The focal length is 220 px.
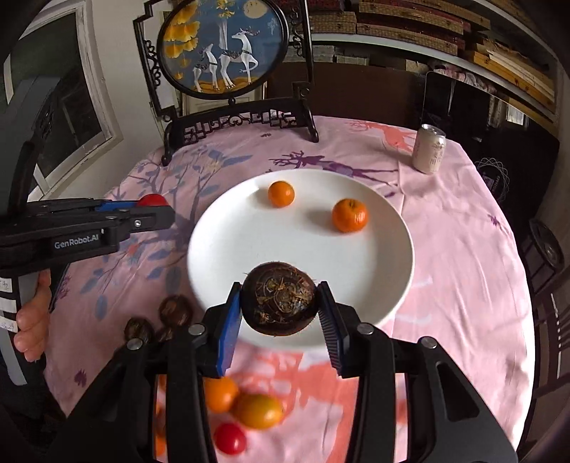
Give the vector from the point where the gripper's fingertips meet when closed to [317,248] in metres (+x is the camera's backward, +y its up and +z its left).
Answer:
(-0.126, 0.017, -0.041)

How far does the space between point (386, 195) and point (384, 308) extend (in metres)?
0.193

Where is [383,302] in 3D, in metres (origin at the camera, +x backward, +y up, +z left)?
(-0.183, -0.066, -0.095)

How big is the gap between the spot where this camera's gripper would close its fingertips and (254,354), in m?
0.100

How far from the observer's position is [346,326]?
0.077 metres

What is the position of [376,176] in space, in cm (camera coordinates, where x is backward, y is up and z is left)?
(-34.9, 9.8, -16.4)

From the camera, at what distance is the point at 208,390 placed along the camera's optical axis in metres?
0.138

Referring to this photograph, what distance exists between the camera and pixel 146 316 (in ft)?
0.699

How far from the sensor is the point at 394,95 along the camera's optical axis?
81.1 cm

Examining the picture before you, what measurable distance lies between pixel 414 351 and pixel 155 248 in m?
0.326

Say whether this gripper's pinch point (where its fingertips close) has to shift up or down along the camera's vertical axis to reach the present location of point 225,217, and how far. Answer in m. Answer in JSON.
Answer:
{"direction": "up", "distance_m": 0.057}

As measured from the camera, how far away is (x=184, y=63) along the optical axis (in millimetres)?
355

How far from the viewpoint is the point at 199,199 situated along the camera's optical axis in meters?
0.351

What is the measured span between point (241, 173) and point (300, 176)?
0.124 m

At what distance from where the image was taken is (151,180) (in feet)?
1.432

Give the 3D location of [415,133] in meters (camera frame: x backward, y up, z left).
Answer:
(-0.494, 0.284, -0.379)

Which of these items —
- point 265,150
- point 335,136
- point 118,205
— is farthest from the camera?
point 335,136

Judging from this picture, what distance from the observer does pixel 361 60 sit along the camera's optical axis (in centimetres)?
82.3

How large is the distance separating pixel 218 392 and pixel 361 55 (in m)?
1.426

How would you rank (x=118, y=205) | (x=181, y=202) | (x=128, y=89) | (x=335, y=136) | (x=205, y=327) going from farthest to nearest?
(x=128, y=89), (x=335, y=136), (x=181, y=202), (x=118, y=205), (x=205, y=327)

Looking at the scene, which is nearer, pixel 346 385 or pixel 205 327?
pixel 205 327

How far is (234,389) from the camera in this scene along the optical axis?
144 millimetres

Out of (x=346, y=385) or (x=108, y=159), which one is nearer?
(x=346, y=385)

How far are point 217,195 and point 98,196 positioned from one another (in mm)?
1137

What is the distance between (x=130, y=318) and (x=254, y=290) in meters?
0.218

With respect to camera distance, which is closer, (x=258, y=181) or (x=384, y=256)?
(x=384, y=256)

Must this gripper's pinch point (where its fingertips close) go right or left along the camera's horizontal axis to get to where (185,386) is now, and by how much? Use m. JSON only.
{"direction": "left", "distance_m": 0.028}
